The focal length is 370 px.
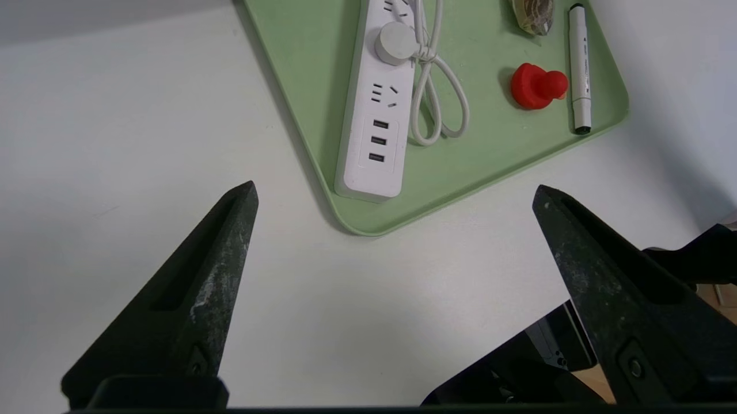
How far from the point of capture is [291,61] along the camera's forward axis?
1.024ft

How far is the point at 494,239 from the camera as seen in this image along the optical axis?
0.356 metres

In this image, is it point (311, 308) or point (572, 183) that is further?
point (572, 183)

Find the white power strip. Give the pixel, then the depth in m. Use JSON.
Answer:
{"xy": [380, 109], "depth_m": 0.298}

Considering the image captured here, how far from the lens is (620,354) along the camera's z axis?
3.32 inches

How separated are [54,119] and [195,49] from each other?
11.0 centimetres

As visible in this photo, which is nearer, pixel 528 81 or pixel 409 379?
pixel 409 379

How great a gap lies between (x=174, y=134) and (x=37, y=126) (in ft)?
0.279

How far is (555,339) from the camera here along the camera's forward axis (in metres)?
0.501

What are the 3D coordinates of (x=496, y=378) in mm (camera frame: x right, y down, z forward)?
(156, 205, 446)

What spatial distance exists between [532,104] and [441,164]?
0.117m

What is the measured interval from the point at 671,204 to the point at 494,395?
31.6 cm

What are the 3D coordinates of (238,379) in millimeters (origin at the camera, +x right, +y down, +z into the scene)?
(-95, 125, 271)

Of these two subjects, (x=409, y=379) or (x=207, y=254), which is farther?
(x=409, y=379)

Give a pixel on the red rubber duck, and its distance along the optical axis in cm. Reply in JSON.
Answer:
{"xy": [535, 86], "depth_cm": 36.5}

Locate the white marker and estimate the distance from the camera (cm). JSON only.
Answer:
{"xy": [579, 66], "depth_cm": 40.4}

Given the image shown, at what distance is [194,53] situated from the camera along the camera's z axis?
291 mm

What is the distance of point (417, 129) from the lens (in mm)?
323

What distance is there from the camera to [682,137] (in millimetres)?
465

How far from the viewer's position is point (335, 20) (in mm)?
330
